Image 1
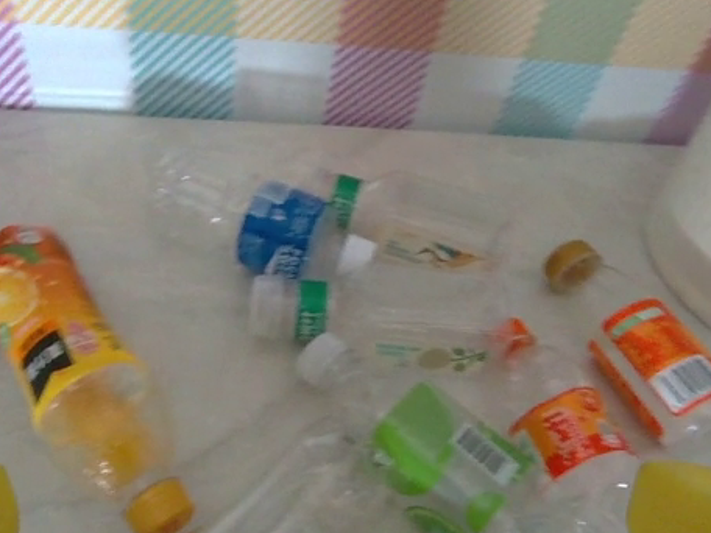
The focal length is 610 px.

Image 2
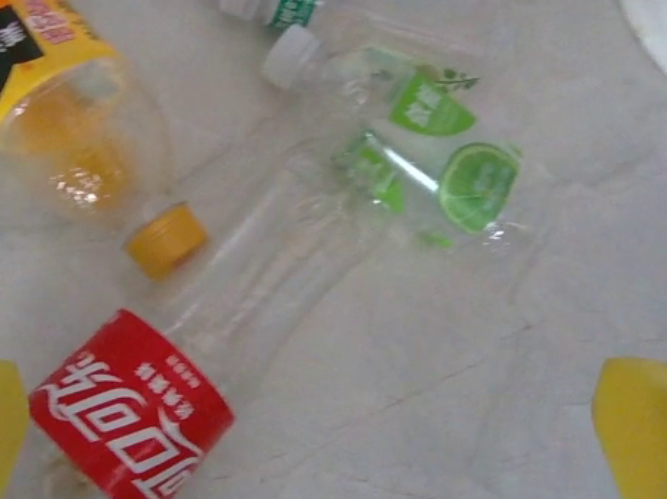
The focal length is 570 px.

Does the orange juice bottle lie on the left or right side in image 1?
left
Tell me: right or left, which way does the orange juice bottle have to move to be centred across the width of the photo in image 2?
right
